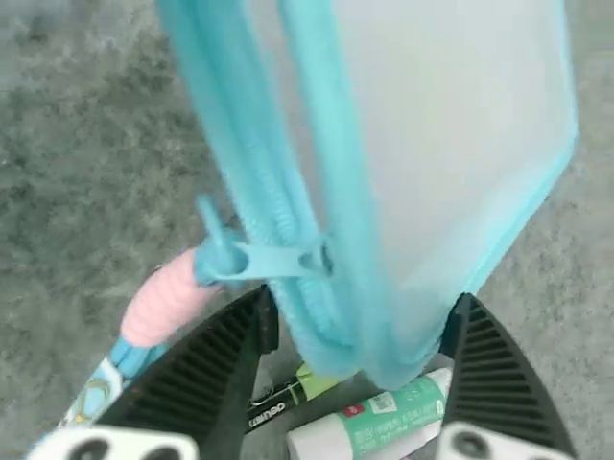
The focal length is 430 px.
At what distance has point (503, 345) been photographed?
0.343 ft

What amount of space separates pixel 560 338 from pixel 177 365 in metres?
0.216

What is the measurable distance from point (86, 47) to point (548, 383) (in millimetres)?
267

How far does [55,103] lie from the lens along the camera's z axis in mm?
162

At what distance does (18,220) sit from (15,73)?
5.4 cm

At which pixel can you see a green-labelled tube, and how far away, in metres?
[384, 422], 0.181 metres

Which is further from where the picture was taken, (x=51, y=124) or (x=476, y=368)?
(x=51, y=124)

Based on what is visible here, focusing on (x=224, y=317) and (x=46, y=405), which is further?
(x=46, y=405)

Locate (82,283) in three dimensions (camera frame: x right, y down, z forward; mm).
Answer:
(-87, 20, 162)

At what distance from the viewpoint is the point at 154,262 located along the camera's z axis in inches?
6.70

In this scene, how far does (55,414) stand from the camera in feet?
0.515

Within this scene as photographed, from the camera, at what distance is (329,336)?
11.9cm

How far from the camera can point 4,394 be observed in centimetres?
15.2

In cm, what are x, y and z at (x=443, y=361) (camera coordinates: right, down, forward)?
(6.2, 6.4, 21.0)

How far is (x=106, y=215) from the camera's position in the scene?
0.166 m

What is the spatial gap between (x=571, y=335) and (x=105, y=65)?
26.0 cm

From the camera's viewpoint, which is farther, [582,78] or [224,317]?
[582,78]

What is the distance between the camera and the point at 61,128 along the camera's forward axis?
16.2cm
